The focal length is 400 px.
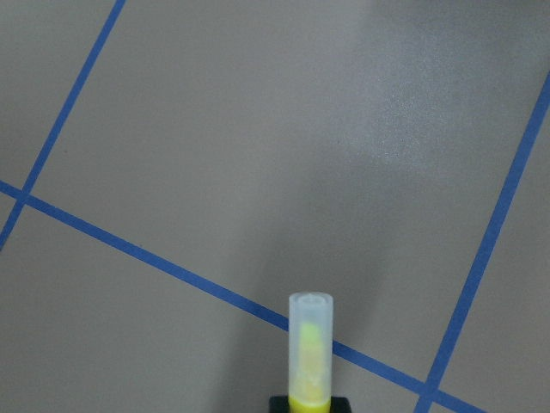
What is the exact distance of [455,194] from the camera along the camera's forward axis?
0.324 meters

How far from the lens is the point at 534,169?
318mm

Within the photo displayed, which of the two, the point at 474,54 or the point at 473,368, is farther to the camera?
the point at 474,54

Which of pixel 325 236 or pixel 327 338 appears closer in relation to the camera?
pixel 327 338

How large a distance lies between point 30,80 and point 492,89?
43.7cm

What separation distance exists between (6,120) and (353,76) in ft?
1.134

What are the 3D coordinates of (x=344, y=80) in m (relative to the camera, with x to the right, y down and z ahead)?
(0.061, -0.110, 0.352)

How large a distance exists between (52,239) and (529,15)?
0.470 metres

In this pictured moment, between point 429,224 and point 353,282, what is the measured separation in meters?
0.078

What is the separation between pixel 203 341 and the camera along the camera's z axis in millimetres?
339

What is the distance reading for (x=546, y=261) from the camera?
1.007ft

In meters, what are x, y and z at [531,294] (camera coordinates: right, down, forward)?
(0.198, 0.069, 0.306)

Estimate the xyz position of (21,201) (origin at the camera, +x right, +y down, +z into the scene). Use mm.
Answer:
(-246, -3, 384)

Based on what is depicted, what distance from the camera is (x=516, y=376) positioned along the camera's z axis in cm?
30.0

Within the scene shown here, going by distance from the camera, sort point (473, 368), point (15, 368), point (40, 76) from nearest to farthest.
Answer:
point (473, 368)
point (15, 368)
point (40, 76)

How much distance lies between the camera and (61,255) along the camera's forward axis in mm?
369

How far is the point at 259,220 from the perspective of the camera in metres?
0.346

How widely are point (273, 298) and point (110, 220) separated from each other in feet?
0.550

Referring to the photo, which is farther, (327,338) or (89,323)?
(89,323)

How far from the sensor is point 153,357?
343 millimetres

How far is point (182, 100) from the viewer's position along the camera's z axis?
1.223 feet

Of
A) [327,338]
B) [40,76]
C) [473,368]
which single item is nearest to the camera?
[327,338]

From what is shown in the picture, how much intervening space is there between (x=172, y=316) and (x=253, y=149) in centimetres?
16.3
